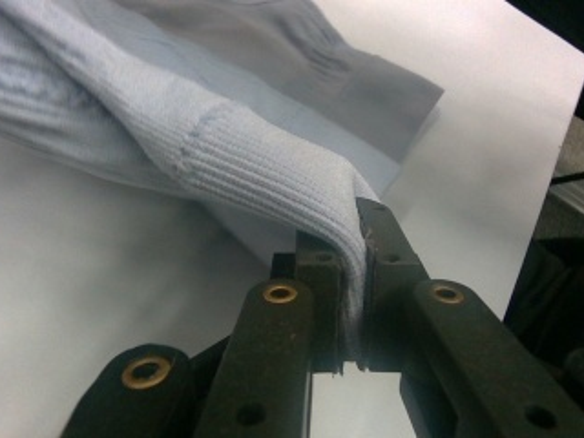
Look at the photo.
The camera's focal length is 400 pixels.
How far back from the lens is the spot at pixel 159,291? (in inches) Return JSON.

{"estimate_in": 7.1}

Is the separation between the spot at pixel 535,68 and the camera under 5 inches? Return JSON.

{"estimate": false}

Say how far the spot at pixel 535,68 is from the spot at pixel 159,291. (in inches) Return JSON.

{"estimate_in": 14.1}

